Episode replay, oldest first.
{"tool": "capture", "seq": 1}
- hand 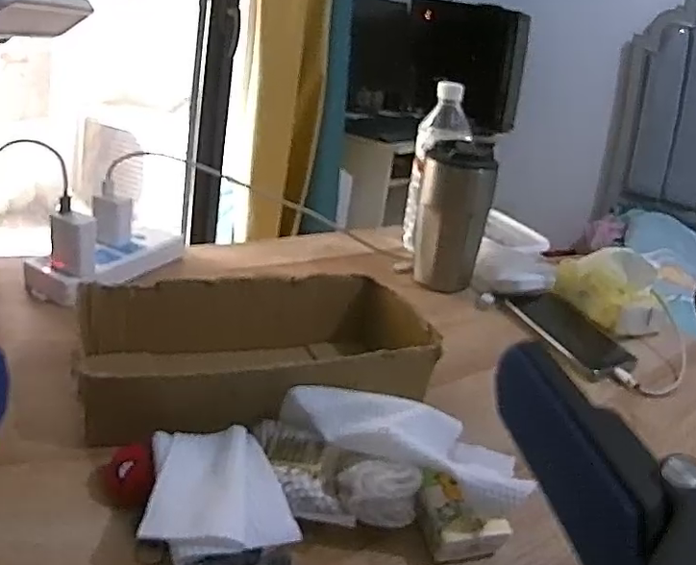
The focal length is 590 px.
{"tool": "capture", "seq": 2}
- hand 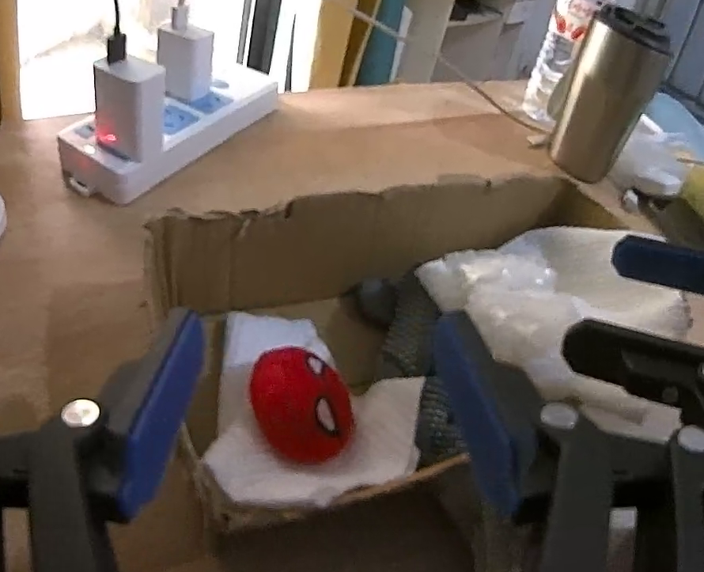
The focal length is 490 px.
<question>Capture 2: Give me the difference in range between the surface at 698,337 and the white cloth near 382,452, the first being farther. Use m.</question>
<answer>0.13</answer>
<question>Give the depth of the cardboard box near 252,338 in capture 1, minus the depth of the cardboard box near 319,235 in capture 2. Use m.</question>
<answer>0.28</answer>
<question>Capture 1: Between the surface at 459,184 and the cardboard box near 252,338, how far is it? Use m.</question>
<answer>0.28</answer>
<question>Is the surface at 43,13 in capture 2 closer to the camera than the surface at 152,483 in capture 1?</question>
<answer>No</answer>
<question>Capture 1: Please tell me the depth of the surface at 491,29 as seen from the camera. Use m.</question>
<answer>1.92</answer>
